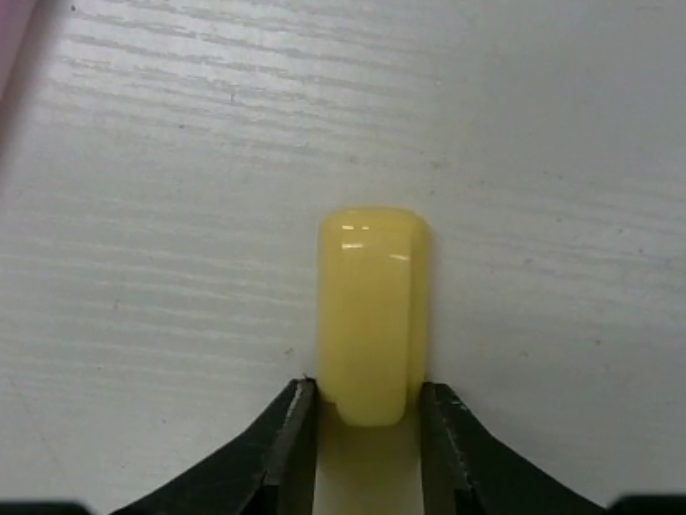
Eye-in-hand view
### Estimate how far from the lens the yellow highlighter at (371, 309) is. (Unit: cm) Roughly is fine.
14 cm

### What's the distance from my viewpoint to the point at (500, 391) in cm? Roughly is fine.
15 cm

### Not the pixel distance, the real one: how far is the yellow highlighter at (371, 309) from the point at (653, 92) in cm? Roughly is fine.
8 cm

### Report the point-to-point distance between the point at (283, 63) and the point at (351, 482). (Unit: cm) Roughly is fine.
9 cm

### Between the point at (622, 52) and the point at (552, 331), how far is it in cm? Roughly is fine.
6 cm

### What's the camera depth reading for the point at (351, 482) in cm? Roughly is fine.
14 cm

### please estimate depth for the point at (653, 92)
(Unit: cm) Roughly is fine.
15 cm

